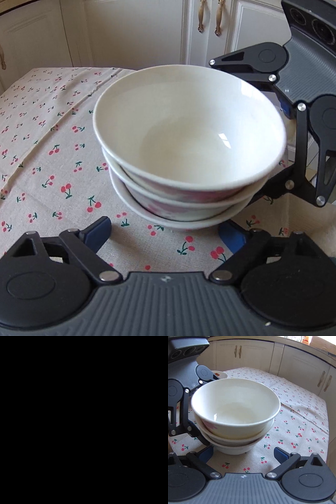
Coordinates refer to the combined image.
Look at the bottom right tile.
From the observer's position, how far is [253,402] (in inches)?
6.12

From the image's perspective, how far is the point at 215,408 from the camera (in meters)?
0.138

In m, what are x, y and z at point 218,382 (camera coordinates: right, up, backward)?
(-0.054, 0.061, -0.141)

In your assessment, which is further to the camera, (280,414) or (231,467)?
(280,414)

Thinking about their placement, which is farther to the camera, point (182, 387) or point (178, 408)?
point (178, 408)

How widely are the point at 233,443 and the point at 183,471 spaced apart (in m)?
0.062

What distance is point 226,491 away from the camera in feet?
0.122

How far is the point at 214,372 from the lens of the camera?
341 mm

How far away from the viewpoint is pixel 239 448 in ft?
0.361

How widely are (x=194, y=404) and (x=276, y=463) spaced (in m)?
0.152

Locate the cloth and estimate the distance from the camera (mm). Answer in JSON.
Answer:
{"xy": [305, 416], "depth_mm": 270}

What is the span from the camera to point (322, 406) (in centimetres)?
35.8

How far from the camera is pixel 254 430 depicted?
9.3cm

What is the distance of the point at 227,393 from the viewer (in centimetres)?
15.2

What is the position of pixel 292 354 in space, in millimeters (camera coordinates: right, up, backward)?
(319, 507, -565)

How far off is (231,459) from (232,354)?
1.065m
